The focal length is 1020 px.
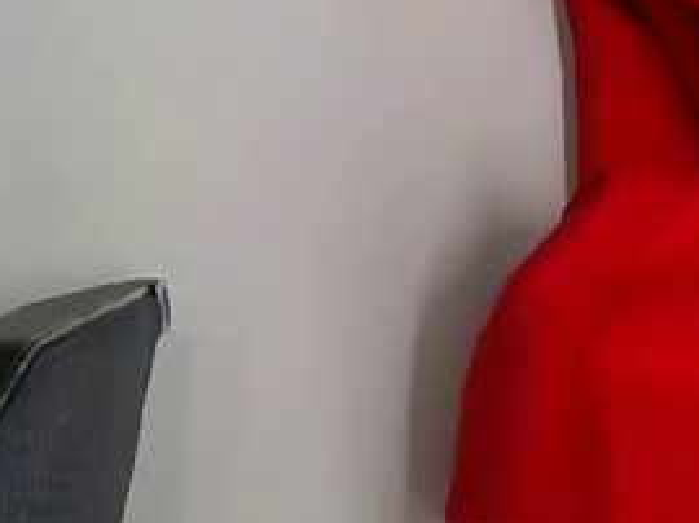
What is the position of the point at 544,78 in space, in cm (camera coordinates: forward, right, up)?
(14.8, 2.9, 2.7)

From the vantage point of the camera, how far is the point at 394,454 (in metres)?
0.112

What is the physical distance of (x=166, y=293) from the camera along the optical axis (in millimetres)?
105

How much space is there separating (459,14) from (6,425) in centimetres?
9.9

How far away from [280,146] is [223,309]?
0.074ft

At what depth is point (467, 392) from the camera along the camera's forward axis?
11.4cm

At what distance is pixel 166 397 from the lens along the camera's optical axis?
0.105 meters

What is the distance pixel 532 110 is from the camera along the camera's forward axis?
0.474ft

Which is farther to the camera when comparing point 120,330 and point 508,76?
point 508,76

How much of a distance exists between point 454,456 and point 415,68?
0.175 feet

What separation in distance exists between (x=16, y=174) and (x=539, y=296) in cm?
5.7

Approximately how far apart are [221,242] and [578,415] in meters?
0.044

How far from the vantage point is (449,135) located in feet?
0.443

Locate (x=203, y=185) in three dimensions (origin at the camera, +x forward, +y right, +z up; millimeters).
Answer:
(115, -16, 8)

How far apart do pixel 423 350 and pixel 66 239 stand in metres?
0.041

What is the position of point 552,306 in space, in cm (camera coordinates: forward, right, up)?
(11.5, 2.3, -0.5)

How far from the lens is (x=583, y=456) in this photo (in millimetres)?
112

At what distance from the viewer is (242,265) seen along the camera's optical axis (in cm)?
11.3

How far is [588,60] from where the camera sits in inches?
5.89
